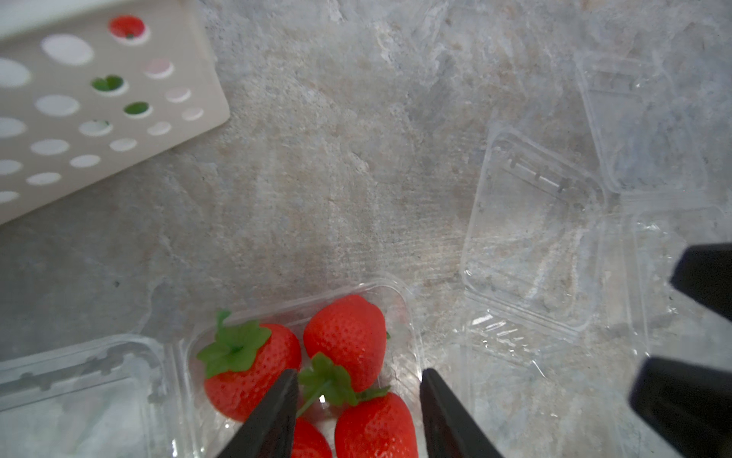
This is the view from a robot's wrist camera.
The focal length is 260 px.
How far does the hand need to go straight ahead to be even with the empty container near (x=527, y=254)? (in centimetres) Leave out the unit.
9.3
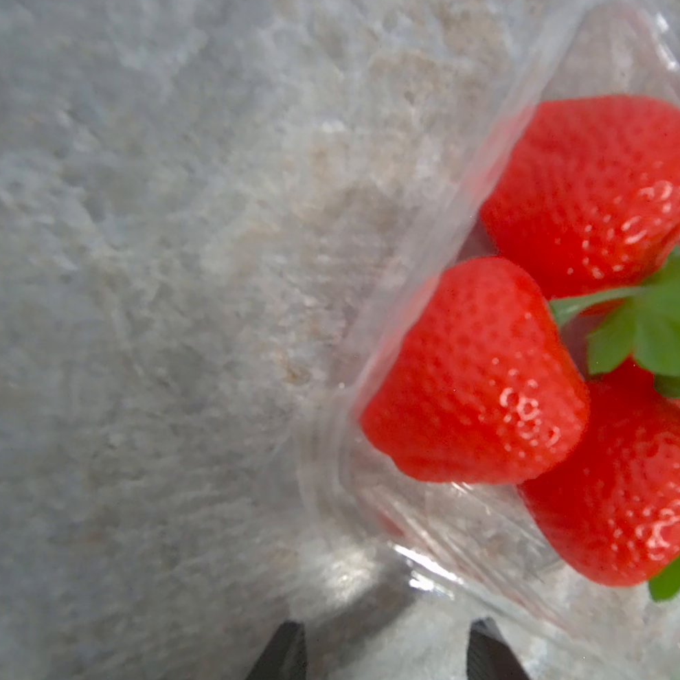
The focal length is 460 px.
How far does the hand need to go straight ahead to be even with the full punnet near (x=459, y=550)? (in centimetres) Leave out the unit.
1.9
